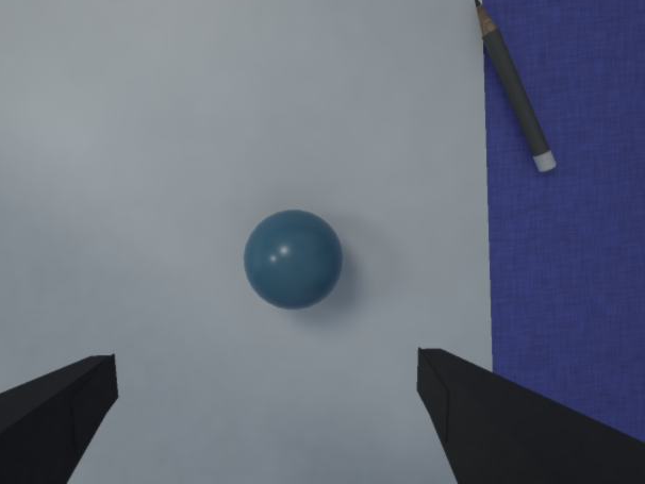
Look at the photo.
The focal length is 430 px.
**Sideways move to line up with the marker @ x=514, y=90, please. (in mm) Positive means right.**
157

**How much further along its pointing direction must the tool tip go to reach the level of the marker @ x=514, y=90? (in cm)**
16.4

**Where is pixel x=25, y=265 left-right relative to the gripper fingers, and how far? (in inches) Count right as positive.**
-7.7

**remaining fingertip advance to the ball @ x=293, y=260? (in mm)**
116

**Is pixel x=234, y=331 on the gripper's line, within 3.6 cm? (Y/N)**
N

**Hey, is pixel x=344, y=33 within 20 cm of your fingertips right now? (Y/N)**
N

